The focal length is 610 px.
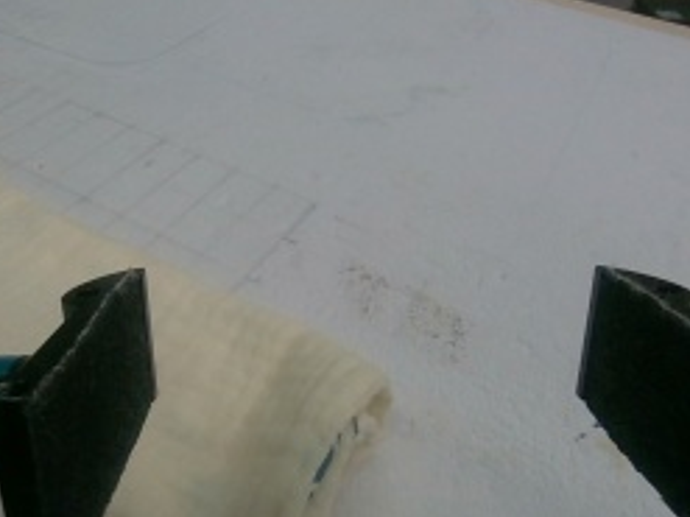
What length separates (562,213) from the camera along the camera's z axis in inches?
9.91

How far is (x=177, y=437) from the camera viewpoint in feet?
0.501

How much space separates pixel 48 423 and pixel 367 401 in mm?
95

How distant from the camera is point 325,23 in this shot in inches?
14.24

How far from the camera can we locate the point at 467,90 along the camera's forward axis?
1.039ft

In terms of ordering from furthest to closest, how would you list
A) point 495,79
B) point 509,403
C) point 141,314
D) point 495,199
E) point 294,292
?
1. point 495,79
2. point 495,199
3. point 294,292
4. point 509,403
5. point 141,314

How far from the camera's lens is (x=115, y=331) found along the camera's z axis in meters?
0.087

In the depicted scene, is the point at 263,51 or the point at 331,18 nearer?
the point at 263,51

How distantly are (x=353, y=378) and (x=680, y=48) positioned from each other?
1.079ft

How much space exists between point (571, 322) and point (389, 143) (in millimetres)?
114

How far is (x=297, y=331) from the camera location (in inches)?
6.78

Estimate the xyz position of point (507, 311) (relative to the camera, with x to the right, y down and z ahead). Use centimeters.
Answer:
(5.5, 1.8, 21.1)

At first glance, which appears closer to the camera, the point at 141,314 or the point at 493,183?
the point at 141,314

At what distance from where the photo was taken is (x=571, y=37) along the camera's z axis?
373mm

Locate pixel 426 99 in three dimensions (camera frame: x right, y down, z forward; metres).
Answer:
(0.040, -0.079, 0.308)

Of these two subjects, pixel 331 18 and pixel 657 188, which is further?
pixel 331 18

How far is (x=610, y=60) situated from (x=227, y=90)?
0.215 metres

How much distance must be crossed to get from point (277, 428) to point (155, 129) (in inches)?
6.79

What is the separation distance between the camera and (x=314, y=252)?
0.733 ft

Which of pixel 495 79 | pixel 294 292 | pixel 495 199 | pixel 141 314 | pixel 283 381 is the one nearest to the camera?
pixel 141 314

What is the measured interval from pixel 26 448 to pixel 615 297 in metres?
0.085

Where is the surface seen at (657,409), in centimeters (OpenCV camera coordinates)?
(4.3, 2.1, 8.7)

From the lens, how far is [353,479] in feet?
0.533
